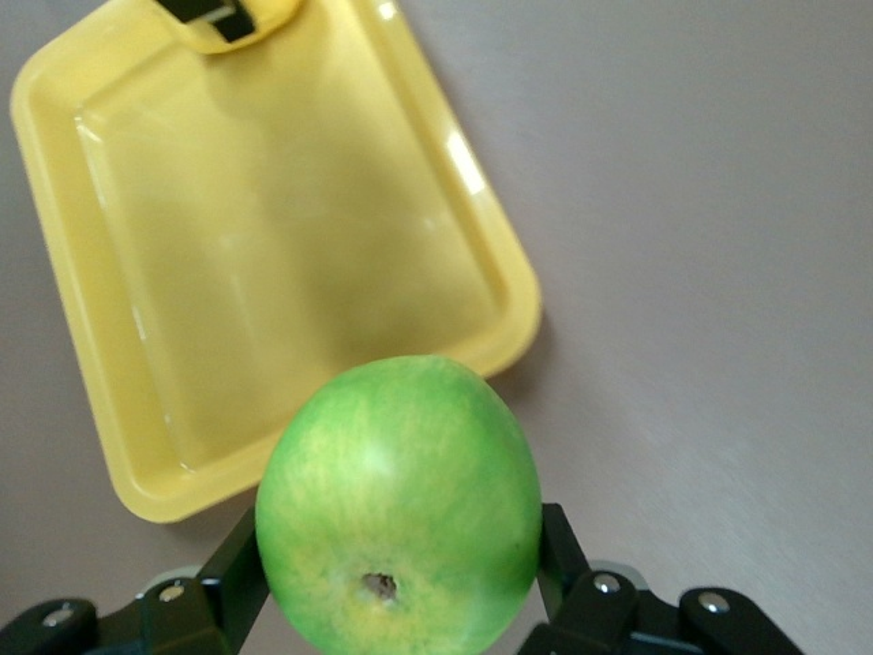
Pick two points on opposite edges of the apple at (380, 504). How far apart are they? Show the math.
Physical span ~ 7.0 cm
Edges: (255, 504), (540, 504)
Span in the image = 540 - 255 = 285 px
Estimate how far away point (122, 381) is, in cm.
31.1
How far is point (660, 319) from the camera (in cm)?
26.4
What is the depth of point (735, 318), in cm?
25.6
